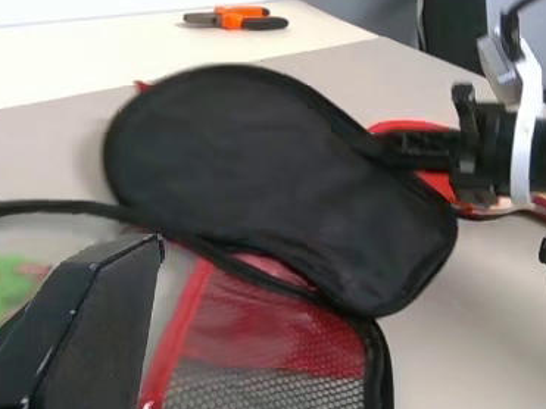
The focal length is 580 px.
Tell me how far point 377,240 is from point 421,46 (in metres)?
0.621

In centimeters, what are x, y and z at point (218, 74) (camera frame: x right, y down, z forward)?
(-5.0, -12.3, 55.3)

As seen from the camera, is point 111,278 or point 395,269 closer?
point 111,278

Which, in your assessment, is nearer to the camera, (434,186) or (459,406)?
(459,406)

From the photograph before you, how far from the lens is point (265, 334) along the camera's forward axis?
33.0 cm

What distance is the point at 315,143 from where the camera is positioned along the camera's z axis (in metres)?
0.502

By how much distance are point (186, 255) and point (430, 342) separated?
0.161 meters

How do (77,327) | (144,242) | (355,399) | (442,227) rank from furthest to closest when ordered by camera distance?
(442,227)
(355,399)
(144,242)
(77,327)

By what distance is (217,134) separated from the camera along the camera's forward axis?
0.501 meters

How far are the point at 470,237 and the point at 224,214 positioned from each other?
0.616ft

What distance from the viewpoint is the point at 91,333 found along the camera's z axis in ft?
0.236

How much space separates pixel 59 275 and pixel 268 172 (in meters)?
0.392

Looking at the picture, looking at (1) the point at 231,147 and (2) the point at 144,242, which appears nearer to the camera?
(2) the point at 144,242

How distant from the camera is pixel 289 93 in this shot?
55.0 cm

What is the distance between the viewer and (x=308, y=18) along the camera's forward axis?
91.6cm

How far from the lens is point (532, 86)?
354 mm

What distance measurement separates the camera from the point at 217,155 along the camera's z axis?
48.1 cm

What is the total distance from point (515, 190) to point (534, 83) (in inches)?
2.70

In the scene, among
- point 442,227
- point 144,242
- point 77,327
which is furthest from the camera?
point 442,227

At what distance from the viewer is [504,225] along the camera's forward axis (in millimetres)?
459

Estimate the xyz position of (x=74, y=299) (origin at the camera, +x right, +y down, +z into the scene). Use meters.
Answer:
(-0.024, 0.012, 0.072)

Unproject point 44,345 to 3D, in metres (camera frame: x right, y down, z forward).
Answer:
(-0.025, 0.015, 0.065)

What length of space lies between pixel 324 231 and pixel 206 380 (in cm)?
15.2
